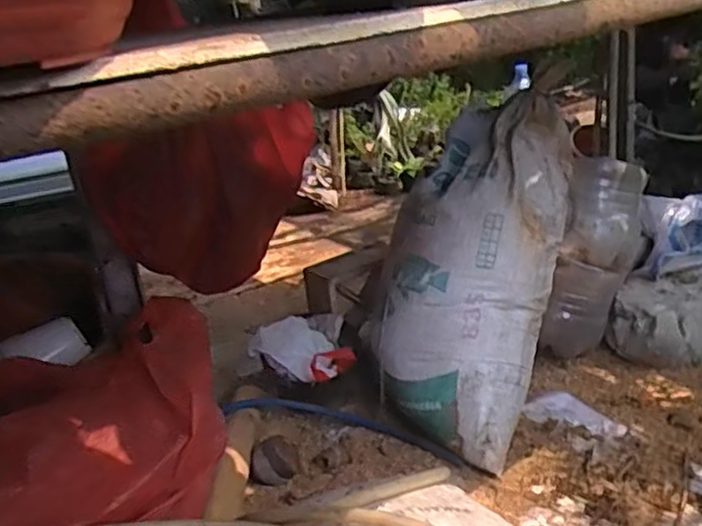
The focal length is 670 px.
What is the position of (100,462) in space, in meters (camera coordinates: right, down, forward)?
(-0.354, 0.283, 0.976)

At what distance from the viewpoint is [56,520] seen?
925mm

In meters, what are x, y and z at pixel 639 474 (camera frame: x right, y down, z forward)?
(0.518, 0.380, 1.180)

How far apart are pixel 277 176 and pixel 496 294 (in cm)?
50.9

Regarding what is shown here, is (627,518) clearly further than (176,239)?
No

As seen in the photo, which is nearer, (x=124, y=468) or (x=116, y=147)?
(x=124, y=468)

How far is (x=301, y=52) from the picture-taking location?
339 millimetres

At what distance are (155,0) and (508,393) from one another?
3.121 ft

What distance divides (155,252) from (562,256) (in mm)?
861

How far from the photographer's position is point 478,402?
127.2 centimetres

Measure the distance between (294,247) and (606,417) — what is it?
1.348 m

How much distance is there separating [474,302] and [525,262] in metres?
0.129

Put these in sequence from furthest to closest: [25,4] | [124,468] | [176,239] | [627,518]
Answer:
[176,239] > [627,518] > [124,468] > [25,4]

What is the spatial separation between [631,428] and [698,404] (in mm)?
170

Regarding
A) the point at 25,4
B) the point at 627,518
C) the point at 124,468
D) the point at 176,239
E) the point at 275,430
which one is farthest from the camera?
the point at 275,430

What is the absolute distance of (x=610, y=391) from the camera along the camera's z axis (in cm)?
145.0

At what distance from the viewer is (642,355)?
148.9cm

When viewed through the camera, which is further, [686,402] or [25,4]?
[686,402]

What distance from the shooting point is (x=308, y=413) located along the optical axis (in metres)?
1.541

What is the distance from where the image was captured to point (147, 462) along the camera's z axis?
98.2cm

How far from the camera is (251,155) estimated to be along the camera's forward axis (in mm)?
1337

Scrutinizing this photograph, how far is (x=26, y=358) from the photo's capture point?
1.084 m

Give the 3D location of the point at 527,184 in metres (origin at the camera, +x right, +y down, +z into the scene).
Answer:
(0.345, -0.153, 1.297)
